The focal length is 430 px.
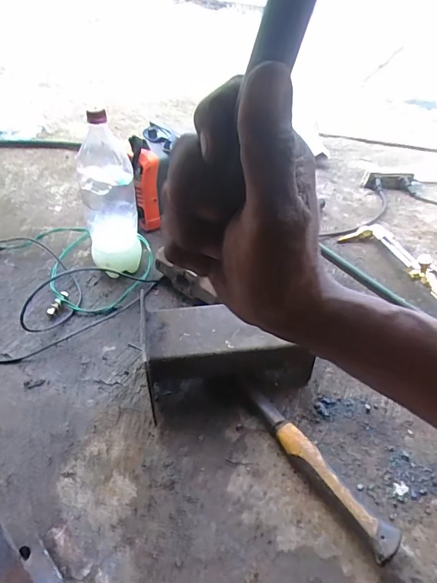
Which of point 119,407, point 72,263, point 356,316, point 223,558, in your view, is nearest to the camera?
point 356,316

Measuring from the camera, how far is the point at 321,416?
0.60 meters

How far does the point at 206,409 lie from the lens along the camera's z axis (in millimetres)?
642

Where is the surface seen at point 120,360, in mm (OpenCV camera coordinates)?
(-154, 108, 676)

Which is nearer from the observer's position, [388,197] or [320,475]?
[320,475]

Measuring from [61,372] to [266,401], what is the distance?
12.33 inches

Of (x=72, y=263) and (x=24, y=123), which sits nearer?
(x=72, y=263)

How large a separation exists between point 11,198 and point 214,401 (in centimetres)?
69.5

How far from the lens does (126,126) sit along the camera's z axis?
4.216ft

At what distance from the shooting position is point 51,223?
36.50 inches

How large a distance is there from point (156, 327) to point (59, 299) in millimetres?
240

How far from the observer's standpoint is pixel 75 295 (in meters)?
0.77

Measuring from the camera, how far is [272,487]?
537 mm

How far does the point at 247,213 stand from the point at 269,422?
0.46 metres

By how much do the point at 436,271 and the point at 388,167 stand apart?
0.68 metres

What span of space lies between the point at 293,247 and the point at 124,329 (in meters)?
0.57

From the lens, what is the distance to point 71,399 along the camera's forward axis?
2.041 ft

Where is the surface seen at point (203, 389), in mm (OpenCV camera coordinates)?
(-22, 151, 660)

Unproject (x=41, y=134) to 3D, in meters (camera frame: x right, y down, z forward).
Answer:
(-0.501, -0.446, 1.225)

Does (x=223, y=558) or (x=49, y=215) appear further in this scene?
(x=49, y=215)

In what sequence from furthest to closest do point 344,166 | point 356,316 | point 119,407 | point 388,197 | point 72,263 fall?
1. point 344,166
2. point 388,197
3. point 72,263
4. point 119,407
5. point 356,316

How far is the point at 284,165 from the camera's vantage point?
0.19 metres

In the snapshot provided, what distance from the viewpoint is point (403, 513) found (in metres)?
0.51
